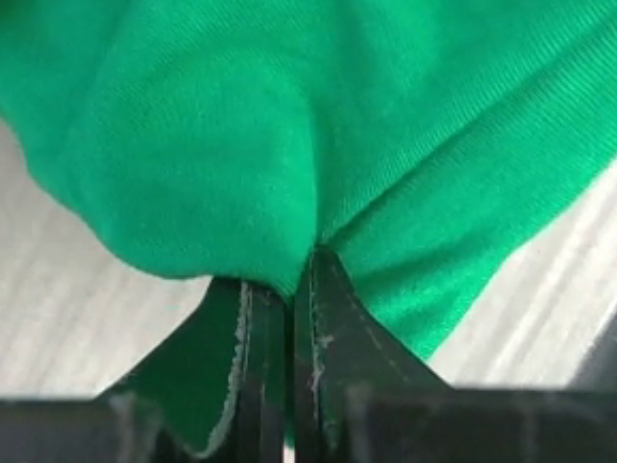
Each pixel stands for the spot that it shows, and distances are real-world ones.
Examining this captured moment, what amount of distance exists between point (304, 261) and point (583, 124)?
0.049m

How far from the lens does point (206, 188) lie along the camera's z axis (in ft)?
0.430

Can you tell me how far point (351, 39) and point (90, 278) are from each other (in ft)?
0.444

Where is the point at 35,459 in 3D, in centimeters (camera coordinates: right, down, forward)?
(-1.1, 0.9, 3.4)

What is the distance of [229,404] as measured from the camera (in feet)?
0.259

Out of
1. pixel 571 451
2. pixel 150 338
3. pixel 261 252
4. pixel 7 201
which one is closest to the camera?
pixel 571 451

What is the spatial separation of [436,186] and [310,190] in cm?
2.2

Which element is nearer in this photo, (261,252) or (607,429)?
(607,429)

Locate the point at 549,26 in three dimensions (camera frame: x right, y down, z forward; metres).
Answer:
(0.036, -0.031, 0.124)

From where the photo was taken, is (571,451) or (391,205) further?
(391,205)

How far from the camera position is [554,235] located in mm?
279

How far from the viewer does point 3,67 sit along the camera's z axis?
18.7cm

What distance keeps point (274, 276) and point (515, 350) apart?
7.36 inches

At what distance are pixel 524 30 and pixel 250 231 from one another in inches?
2.03

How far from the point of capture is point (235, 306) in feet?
0.360

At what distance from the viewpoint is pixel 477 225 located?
142 millimetres

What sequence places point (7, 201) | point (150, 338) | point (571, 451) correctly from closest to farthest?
point (571, 451), point (7, 201), point (150, 338)

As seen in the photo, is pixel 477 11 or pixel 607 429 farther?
pixel 477 11

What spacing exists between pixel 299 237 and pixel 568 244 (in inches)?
6.99

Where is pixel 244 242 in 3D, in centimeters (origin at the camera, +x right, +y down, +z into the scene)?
(-1.0, 0.1, 12.6)

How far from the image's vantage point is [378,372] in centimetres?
8.9

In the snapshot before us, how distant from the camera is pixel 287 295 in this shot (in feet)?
0.377

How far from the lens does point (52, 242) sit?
23.7cm
